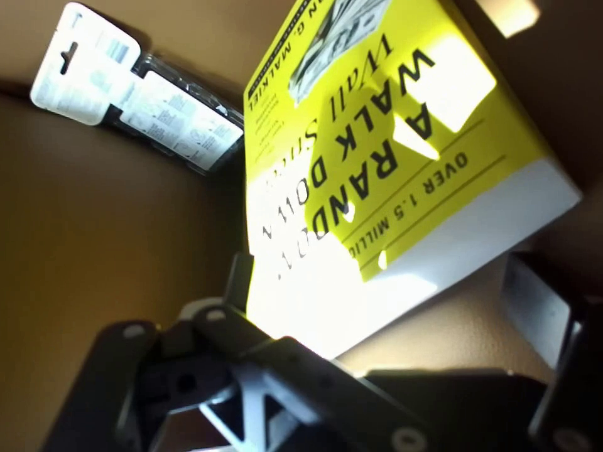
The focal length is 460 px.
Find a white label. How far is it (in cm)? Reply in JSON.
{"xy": [178, 121], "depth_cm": 41.0}
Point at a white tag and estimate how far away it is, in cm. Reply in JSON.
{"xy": [77, 93], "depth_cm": 38.7}
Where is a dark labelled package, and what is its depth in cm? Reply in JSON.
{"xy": [105, 83], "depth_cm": 38.3}
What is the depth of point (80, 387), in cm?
9.0
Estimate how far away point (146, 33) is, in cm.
36.1
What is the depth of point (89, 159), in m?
0.39
